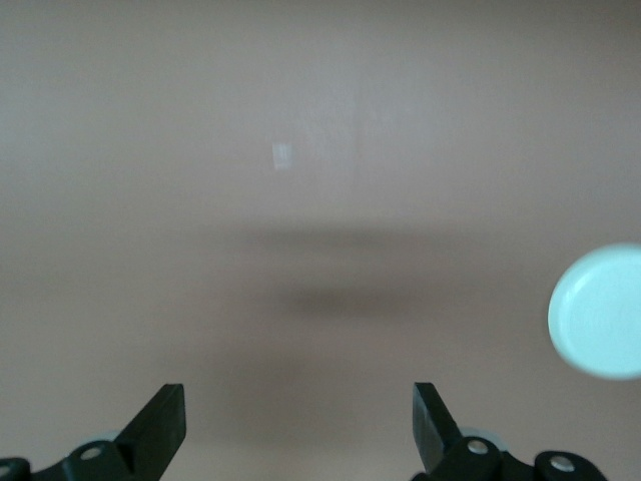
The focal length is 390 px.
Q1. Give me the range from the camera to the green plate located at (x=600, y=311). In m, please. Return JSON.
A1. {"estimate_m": 0.499}

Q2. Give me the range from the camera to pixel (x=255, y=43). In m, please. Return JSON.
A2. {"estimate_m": 0.471}

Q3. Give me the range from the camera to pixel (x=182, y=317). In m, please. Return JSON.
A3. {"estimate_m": 0.550}

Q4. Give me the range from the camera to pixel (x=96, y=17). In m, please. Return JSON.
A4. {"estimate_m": 0.474}

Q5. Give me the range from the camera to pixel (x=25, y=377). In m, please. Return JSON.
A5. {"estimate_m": 0.584}

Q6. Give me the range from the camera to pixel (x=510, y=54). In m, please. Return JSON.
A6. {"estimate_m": 0.458}

